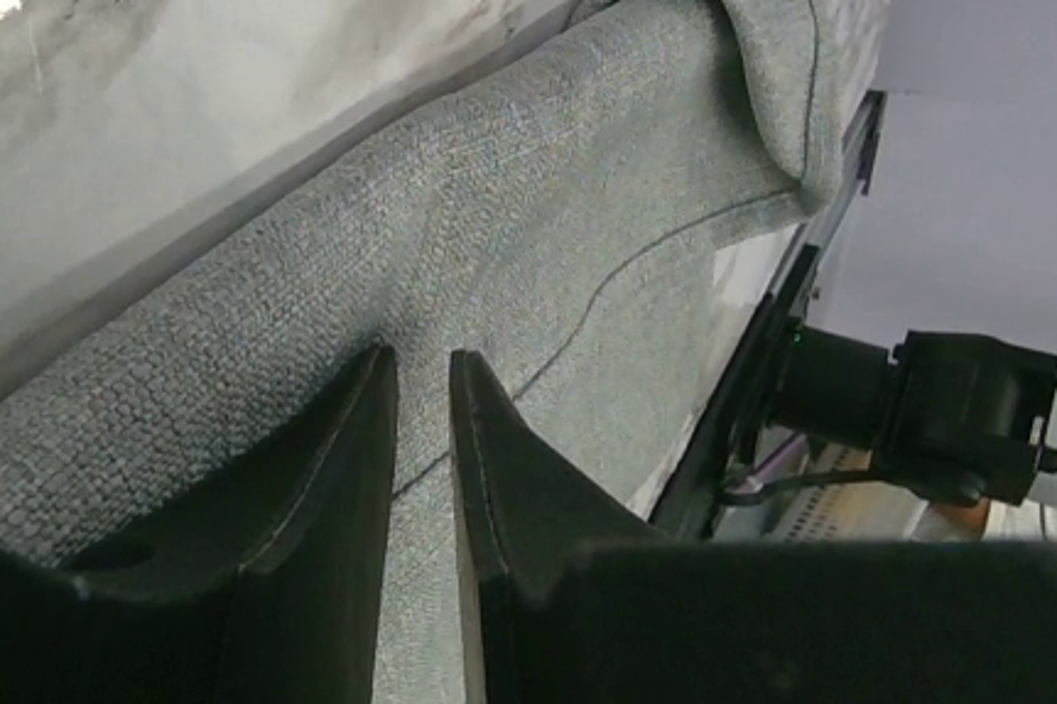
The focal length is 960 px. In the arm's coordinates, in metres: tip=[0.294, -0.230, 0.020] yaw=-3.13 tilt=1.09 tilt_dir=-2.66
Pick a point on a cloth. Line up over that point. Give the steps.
Cloth: at (535, 219)
Going straight down, the gripper lands at: (402, 369)
Error right in the image ≈ 0.038 m
Error up in the image ≈ 0.011 m
Image right, in the arm's axes = (cos(yaw), sin(yaw)) = (cos(-3.13), sin(-3.13)) = (-1.000, -0.012)
Image up, in the arm's axes = (-sin(yaw), cos(yaw)) = (0.012, -1.000)
Move = error right · image right + error up · image up = 0.038 · (-1.000, -0.012) + 0.011 · (0.012, -1.000) = (-0.038, -0.011) m
Goal = tip + move = (0.294, -0.230) + (-0.038, -0.011) = (0.256, -0.241) m
Length of the move = √((-0.038)² + (-0.011)²) = 0.040 m
Already lined up (within 0.02 m)? 0.040 ≥ 0.02, so no
